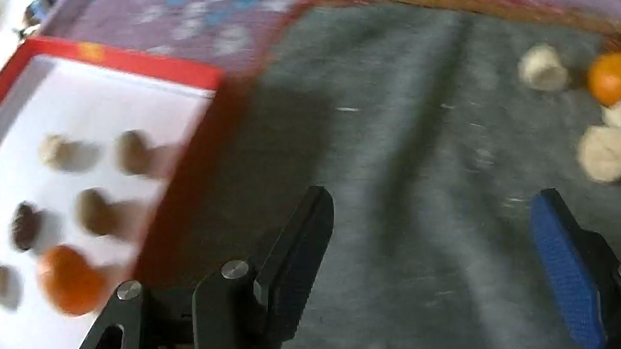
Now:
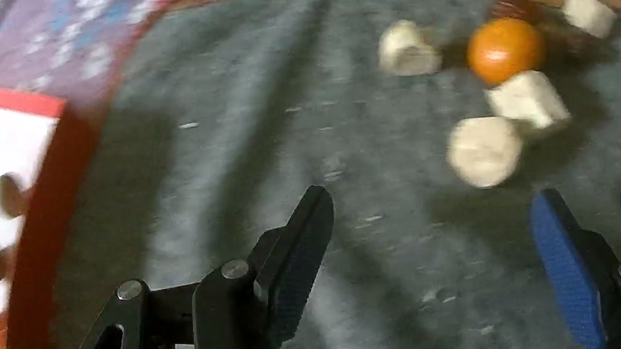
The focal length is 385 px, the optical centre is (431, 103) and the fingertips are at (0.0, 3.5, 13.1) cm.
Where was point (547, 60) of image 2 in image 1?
out of view
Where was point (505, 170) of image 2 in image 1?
out of view
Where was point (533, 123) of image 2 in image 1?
out of view
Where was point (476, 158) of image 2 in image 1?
[601, 158]
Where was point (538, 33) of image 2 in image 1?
out of view
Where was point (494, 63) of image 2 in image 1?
[610, 86]
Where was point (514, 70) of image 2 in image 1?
out of view
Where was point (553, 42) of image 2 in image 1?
out of view
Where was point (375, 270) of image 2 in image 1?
[520, 241]
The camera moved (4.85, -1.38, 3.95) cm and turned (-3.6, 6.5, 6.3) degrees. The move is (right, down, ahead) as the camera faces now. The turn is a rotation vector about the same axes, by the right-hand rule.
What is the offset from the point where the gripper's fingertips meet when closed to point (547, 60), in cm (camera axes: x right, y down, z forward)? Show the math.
Match in image 1: out of view, so can't triangulate
Estimated depth ≈ 19.0 cm
Right of the camera ≈ 5.9 cm
Down from the camera ≈ -2.2 cm
From the fingertips = (right, down, depth) − fingertips = (5.9, -2.2, 19.0) − (0.0, 3.5, 13.1) = (5.9, -5.7, 5.9) cm
Between the fingers? no
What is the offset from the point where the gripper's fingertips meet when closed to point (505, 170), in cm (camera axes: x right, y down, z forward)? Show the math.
Match in image 1: out of view, so can't triangulate
Estimated depth ≈ 14.5 cm
Right of the camera = (x − centre x) × depth ÷ focal length = (505 − 431) × 14.5 ÷ 385 = 2.8 cm
Down from the camera = (y − centre y) × depth ÷ focal length = (170 − 103) × 14.5 ÷ 385 = 2.5 cm
From the fingertips = (right, down, depth) − fingertips = (2.8, 2.5, 14.5) − (0.0, 3.5, 13.1) = (2.8, -1.0, 1.4) cm
Between the fingers? no
